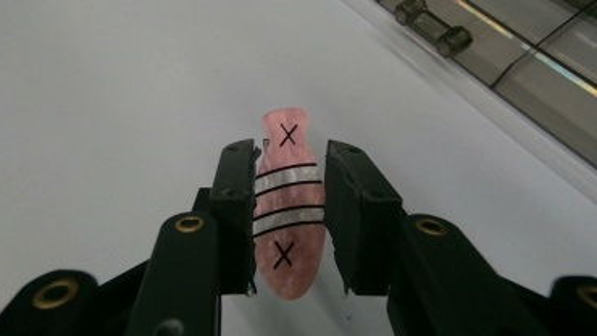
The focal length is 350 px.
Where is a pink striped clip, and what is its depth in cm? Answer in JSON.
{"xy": [286, 205], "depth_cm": 9.0}
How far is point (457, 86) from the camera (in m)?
0.159
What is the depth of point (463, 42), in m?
0.149
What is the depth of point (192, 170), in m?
0.152
